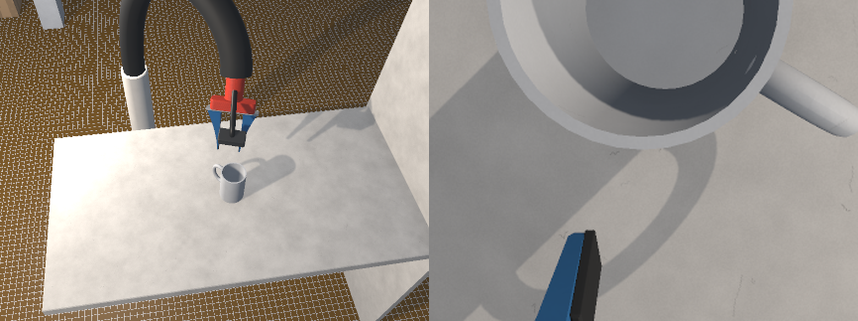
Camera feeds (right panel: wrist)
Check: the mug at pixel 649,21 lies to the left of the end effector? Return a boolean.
true
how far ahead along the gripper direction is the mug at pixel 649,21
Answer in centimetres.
13.4
